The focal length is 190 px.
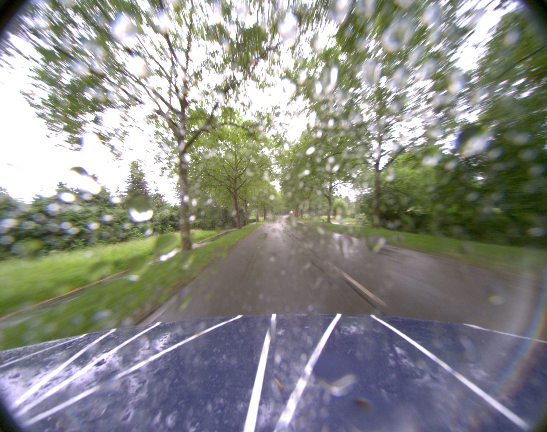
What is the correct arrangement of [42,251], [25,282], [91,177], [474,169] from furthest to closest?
[91,177]
[42,251]
[474,169]
[25,282]

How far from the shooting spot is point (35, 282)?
8747mm

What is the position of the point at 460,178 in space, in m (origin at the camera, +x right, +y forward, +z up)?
(14.22, 14.67, 2.99)

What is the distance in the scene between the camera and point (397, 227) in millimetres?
23383

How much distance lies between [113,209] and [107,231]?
349 centimetres

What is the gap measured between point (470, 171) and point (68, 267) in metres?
27.8

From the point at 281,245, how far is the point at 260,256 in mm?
2760

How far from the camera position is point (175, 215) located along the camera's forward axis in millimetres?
35952

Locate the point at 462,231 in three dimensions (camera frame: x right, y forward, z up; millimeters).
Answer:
(15932, 16286, -1113)

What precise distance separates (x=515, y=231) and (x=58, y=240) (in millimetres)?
36081

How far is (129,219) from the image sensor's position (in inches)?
984

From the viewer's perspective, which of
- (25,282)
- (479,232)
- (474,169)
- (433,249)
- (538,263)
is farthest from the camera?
(479,232)

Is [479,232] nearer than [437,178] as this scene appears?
Yes

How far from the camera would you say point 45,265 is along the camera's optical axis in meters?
11.7

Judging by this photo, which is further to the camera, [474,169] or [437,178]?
[437,178]

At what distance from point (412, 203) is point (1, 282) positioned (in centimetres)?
3096

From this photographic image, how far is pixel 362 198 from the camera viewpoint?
25.5 metres

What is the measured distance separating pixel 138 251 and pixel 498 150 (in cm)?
2749

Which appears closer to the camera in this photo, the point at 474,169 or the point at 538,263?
the point at 538,263

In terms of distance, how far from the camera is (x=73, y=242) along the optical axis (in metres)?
20.5

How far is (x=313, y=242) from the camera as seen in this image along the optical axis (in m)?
11.2

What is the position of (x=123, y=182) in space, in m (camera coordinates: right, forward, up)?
(-29.71, 37.71, 7.01)

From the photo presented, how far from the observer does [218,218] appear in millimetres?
44558
